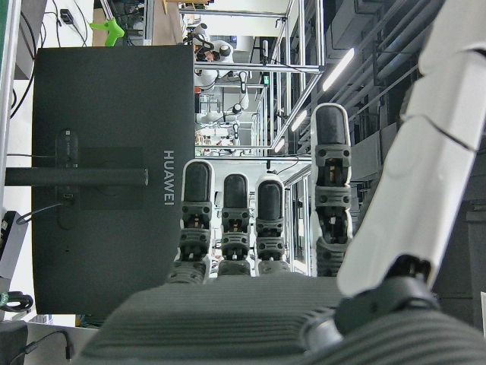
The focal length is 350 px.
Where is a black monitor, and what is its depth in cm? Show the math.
Position in the image: (114, 108)
Opposite edges: (102, 315), (107, 48)
Size in the image = √((107 - 102)² + (315 - 48)²) = 267 px
Real size ≈ 52.0 cm
Depth = focal length × real size / size in the image = 350 × 52.0 / 267 = 68.2 cm
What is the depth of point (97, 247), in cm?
67.7
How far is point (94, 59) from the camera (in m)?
0.695
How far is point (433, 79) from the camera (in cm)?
9.1
